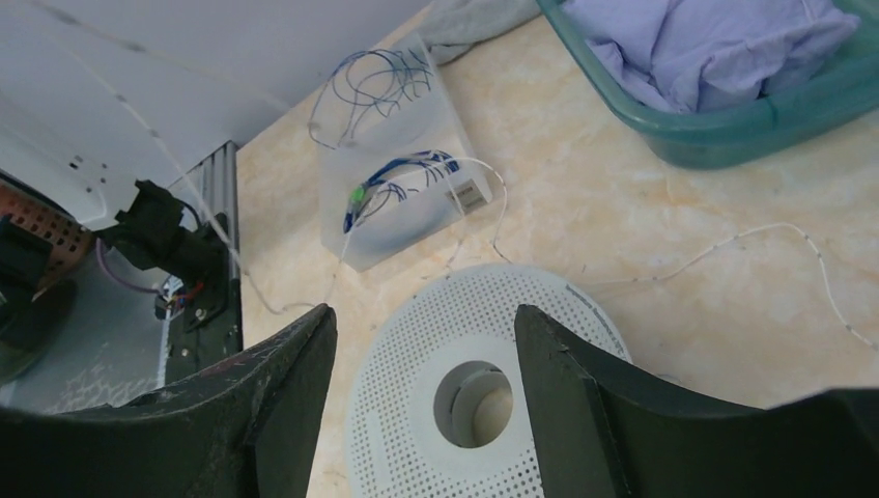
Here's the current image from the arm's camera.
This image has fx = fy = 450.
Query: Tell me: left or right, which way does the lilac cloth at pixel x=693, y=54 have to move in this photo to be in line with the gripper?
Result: left
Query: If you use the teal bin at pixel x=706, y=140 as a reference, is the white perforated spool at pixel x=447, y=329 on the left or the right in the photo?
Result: left
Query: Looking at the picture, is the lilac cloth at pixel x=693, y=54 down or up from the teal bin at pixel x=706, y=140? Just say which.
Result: up
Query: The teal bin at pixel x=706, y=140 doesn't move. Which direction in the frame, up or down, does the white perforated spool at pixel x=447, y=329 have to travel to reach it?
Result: up
